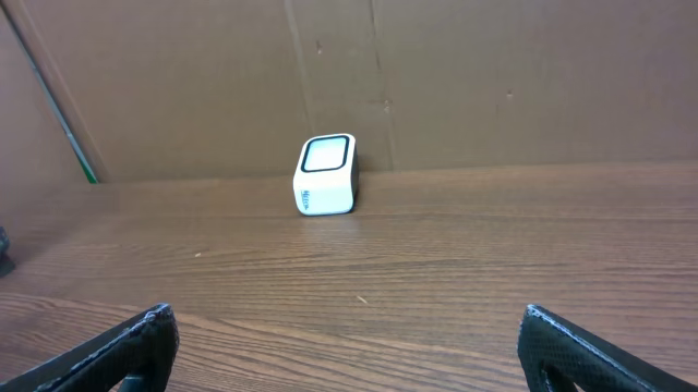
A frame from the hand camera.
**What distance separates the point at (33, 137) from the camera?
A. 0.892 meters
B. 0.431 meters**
A

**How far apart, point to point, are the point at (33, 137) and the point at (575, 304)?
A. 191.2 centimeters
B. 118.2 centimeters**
B

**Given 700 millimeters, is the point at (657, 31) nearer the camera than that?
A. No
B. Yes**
B

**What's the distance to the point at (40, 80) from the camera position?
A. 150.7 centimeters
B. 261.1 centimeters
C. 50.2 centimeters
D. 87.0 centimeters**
D

